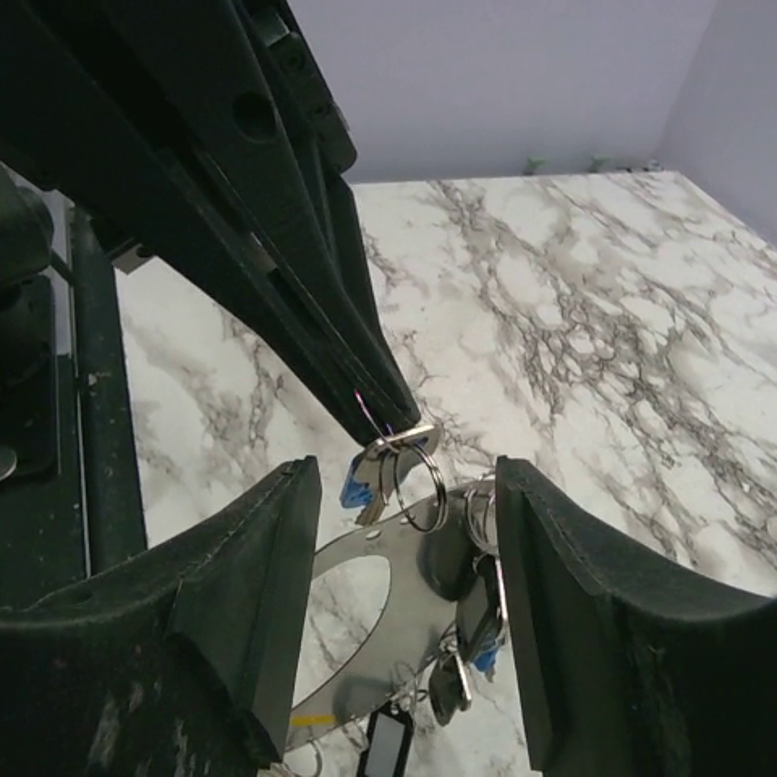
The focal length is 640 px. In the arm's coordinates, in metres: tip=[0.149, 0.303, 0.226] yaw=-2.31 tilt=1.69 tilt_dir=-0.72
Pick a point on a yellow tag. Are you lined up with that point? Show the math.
Yellow tag: at (303, 719)
Going straight down, the gripper lands at: (390, 538)
Error right in the picture ≈ -0.017 m
Error up in the picture ≈ -0.015 m
Picture right, in the arm's axes = (cos(yaw), sin(yaw)) = (cos(-2.31), sin(-2.31)) = (-0.674, -0.739)
Picture up, in the arm's axes = (-sin(yaw), cos(yaw)) = (0.739, -0.674)
Move = error right * picture right + error up * picture up = -0.017 * (-0.674, -0.739) + (-0.015) * (0.739, -0.674) = (0.000, 0.023) m
Goal = tip + move = (0.149, 0.303) + (0.000, 0.023) = (0.149, 0.326) m
Length of the move = sqrt(0.000^2 + 0.023^2) = 0.023 m
Lined up (within 0.02 m)? 0.023 >= 0.02, so no
